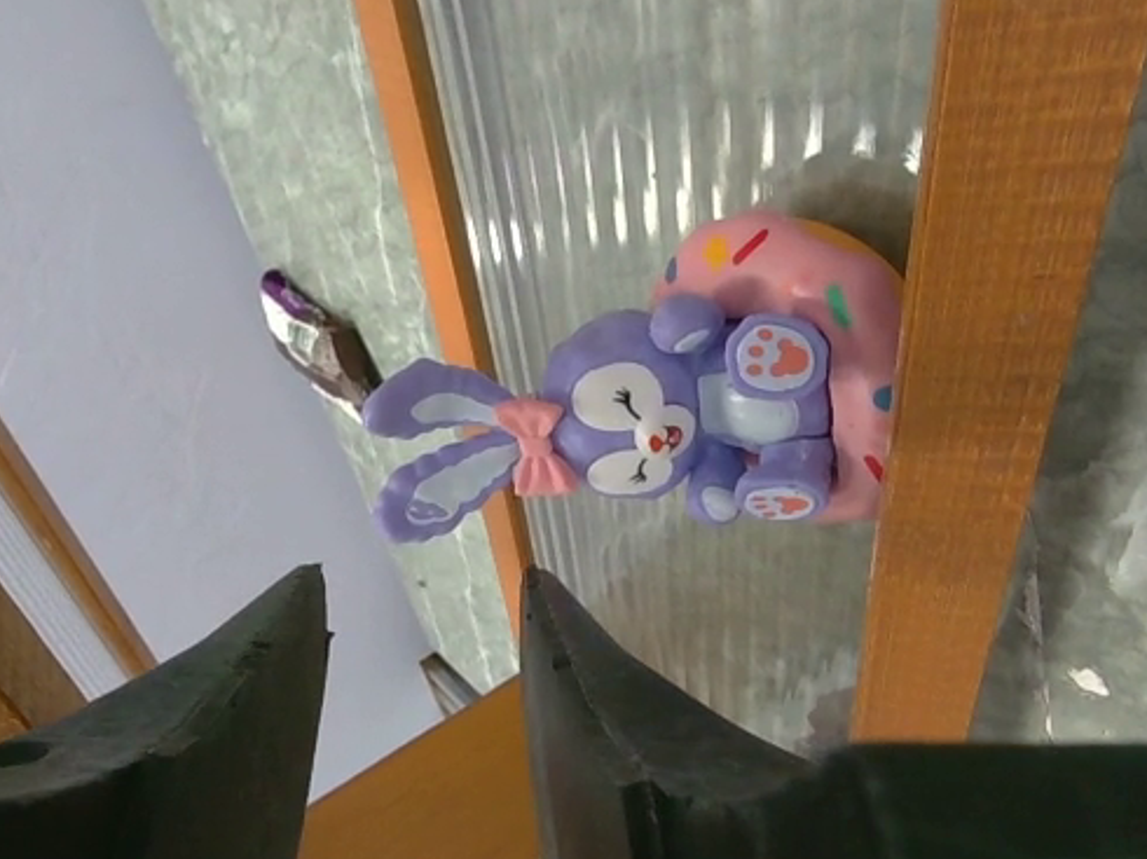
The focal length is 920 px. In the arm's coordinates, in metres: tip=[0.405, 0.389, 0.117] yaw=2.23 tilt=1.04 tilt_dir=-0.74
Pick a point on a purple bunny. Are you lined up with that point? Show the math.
Purple bunny: pixel (665, 399)
Where the gripper would land if lowered straight down: (705, 439)
Offset right in the image ≈ -0.008 m
Offset up in the image ≈ 0.005 m
Image right, in the arm's axes = (cos(yaw), sin(yaw)) = (cos(2.23), sin(2.23)) = (-0.612, 0.790)
Image up, in the arm's axes = (-sin(yaw), cos(yaw)) = (-0.790, -0.612)
Move = offset right * image right + offset up * image up = -0.008 * (-0.612, 0.790) + 0.005 * (-0.790, -0.612) = (0.001, -0.009) m
Goal = tip + move = (0.405, 0.389) + (0.001, -0.009) = (0.406, 0.380) m
Distance to move = sqrt(0.001^2 + (-0.009)^2) = 0.009 m
Lined up (within 0.02 m)? 0.009 < 0.02, so yes
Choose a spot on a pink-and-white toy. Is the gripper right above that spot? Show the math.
Pink-and-white toy: pixel (745, 394)
Where the gripper would land if lowered straight down: (705, 439)
Offset right in the image ≈ 0.002 m
Offset up in the image ≈ 0.015 m
Image right, in the arm's axes = (cos(yaw), sin(yaw)) = (cos(2.23), sin(2.23)) = (-0.612, 0.790)
Image up, in the arm's axes = (-sin(yaw), cos(yaw)) = (-0.790, -0.612)
Move = offset right * image right + offset up * image up = 0.002 * (-0.612, 0.790) + 0.015 * (-0.790, -0.612) = (-0.013, -0.008) m
Goal = tip + move = (0.405, 0.389) + (-0.013, -0.008) = (0.392, 0.381) m
Distance to move = sqrt((-0.013)^2 + (-0.008)^2) = 0.015 m
Lined up (within 0.02 m)? 0.015 < 0.02, so yes
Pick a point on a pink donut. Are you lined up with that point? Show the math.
Pink donut: pixel (759, 260)
Where the gripper would land if lowered straight down: (705, 439)
Offset right in the image ≈ -0.012 m, ignoring height (the point only appears right of the landing spot because of the viewpoint)
Offset up in the image ≈ 0.025 m
Image right, in the arm's axes = (cos(yaw), sin(yaw)) = (cos(2.23), sin(2.23)) = (-0.612, 0.790)
Image up, in the arm's axes = (-sin(yaw), cos(yaw)) = (-0.790, -0.612)
Move = offset right * image right + offset up * image up = -0.012 * (-0.612, 0.790) + 0.025 * (-0.790, -0.612) = (-0.012, -0.025) m
Goal = tip + move = (0.405, 0.389) + (-0.012, -0.025) = (0.393, 0.364) m
Distance to move = sqrt((-0.012)^2 + (-0.025)^2) = 0.028 m
Lined up (within 0.02 m)? 0.028 >= 0.02, so no
